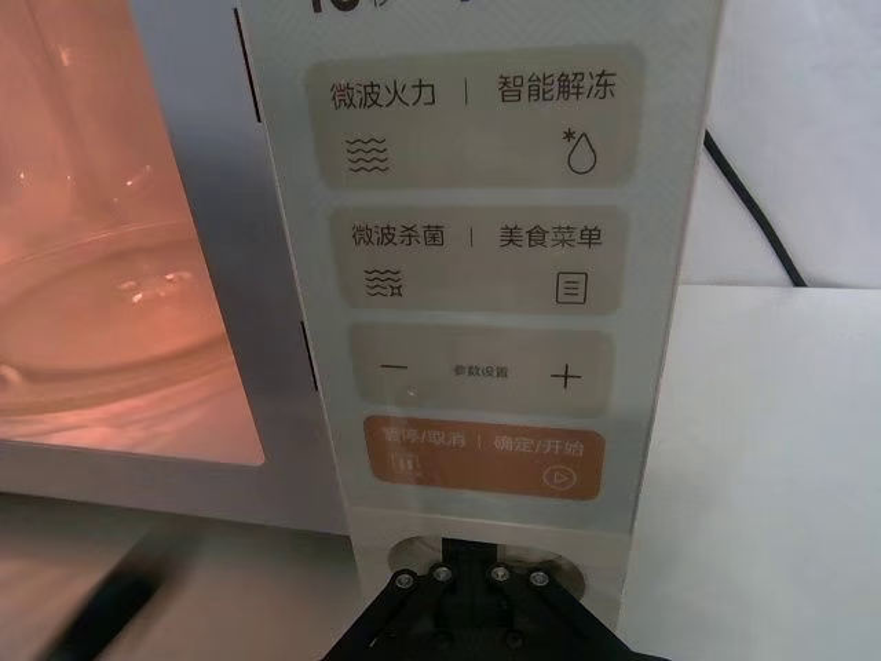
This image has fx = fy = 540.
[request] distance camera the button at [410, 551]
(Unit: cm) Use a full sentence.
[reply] The depth of the button at [410, 551] is 14.9 centimeters.
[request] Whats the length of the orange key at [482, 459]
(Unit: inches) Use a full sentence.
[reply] A ruler laid along the orange key at [482, 459] would read about 2.3 inches.
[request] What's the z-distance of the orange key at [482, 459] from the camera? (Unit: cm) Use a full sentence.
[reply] In this image, the depth of the orange key at [482, 459] is roughly 13.2 centimeters.
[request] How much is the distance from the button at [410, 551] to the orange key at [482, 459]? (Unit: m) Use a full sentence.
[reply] The button at [410, 551] and the orange key at [482, 459] sit about 0.038 meters from each other.
